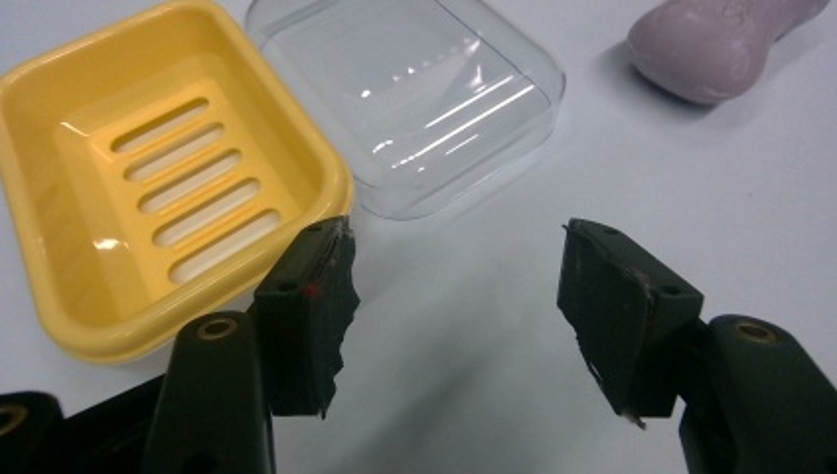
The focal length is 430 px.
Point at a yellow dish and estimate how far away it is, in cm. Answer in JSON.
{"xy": [172, 168], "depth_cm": 17.0}
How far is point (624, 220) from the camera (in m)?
0.16
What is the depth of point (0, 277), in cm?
16.2
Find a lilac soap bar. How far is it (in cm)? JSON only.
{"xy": [701, 42], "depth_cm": 15.8}
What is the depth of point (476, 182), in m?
0.17
